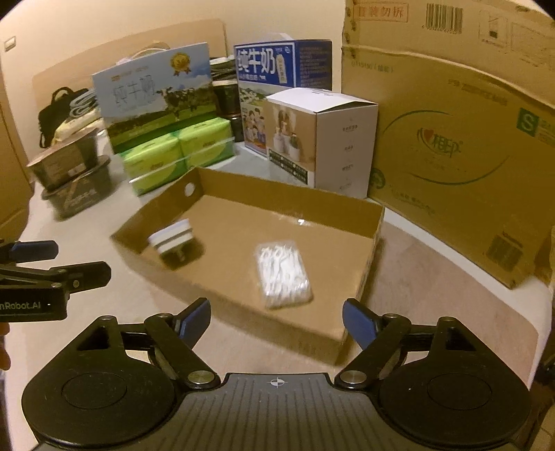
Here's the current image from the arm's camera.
Measured in 3D, the distance from pixel (285,19) to the shallow open cardboard tray at pixel (243,312) is 140.6 cm.
Pixel (457,311) and pixel (149,46) sit about 172.9 cm from each other.
Measured from the camera, the shallow open cardboard tray at pixel (243,312) is 24.2 cm away.
Pixel (297,357) lies at roughly 25.5 cm from the camera.
From the camera, pixel (285,19) is more distant than pixel (339,359) by 72.3 cm.
The range from the camera to pixel (272,335) is 25.0 cm.
